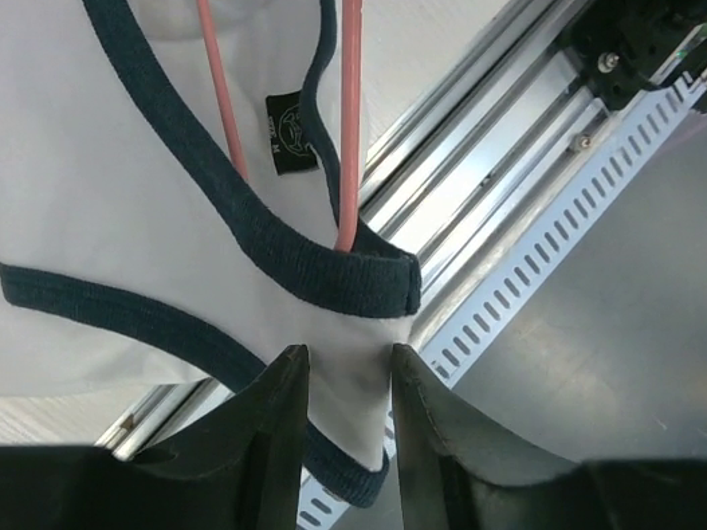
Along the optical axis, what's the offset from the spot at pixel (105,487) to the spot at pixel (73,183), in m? approx. 0.160 m
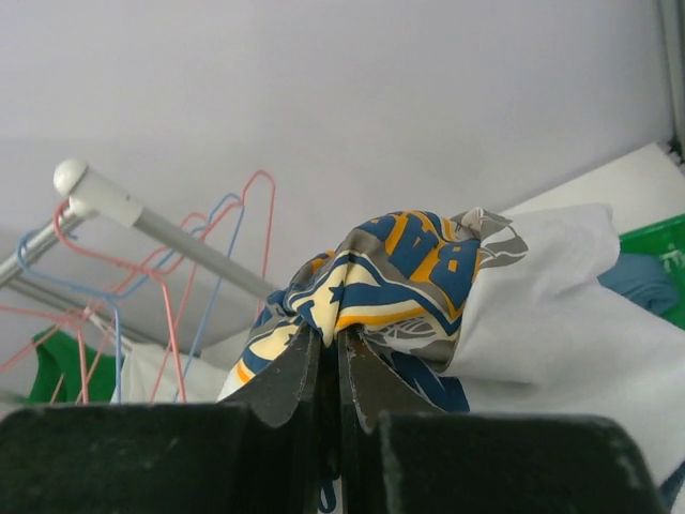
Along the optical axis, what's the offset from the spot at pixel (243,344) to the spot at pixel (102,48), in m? approx. -0.491 m
